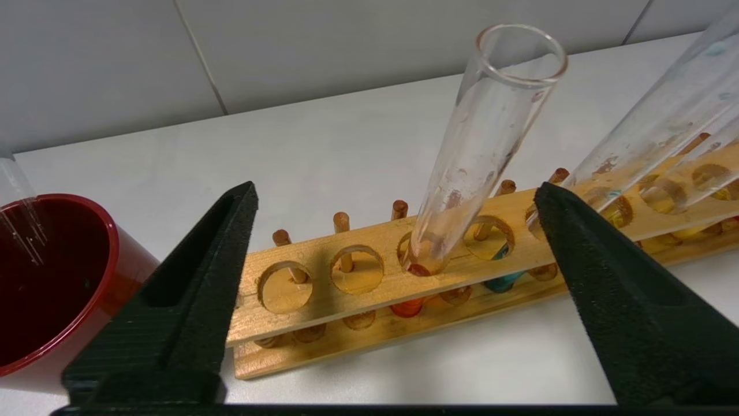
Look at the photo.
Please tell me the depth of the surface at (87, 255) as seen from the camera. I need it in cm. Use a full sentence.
From the lens, the surface at (87, 255) is about 20.6 centimetres away.

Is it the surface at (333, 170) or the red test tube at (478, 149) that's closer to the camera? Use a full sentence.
Checking the surface at (333, 170) against the red test tube at (478, 149), the one with less depth is the red test tube at (478, 149).

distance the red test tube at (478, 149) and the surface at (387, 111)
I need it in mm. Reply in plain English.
Straight-line distance, the red test tube at (478, 149) to the surface at (387, 111): 246 millimetres.

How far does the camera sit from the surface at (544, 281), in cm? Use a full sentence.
The surface at (544, 281) has a depth from the camera of 22.8 centimetres.

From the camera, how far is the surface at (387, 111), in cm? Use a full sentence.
In camera coordinates, the surface at (387, 111) has a depth of 32.8 centimetres.

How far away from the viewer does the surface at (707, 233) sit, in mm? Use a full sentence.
In camera coordinates, the surface at (707, 233) has a depth of 242 millimetres.

